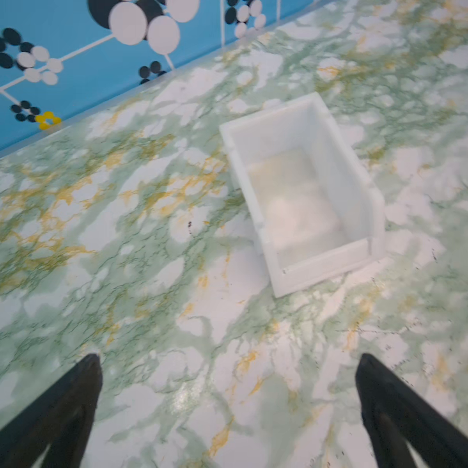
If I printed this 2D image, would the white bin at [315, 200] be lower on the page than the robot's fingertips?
no
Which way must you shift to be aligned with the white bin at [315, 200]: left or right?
right
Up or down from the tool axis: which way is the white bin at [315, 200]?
down
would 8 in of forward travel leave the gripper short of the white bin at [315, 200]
yes
